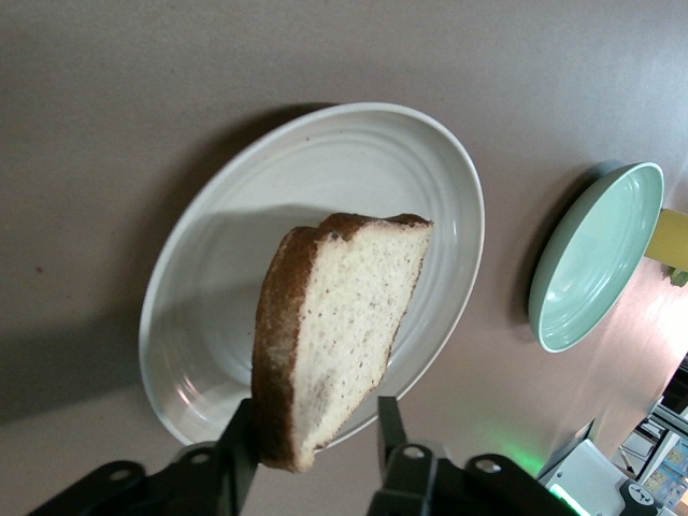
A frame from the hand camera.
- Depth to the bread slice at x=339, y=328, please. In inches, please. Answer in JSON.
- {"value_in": 5.8}
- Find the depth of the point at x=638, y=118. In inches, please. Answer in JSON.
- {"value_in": 14.7}
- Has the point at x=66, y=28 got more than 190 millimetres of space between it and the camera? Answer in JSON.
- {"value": false}
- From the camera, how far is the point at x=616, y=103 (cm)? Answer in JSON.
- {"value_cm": 34.0}
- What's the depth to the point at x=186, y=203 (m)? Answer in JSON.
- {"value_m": 0.169}
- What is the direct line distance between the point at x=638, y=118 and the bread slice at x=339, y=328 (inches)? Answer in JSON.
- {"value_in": 15.0}
